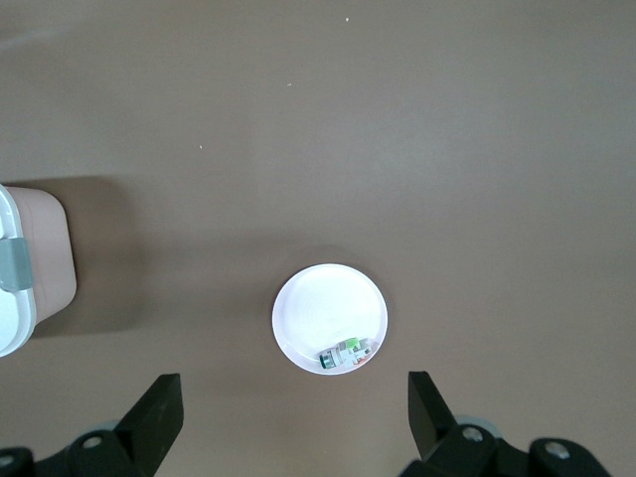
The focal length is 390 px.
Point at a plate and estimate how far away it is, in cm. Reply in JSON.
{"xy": [330, 303], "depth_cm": 62.3}
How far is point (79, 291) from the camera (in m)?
0.63
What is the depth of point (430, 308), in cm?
62.8
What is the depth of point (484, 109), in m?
0.59
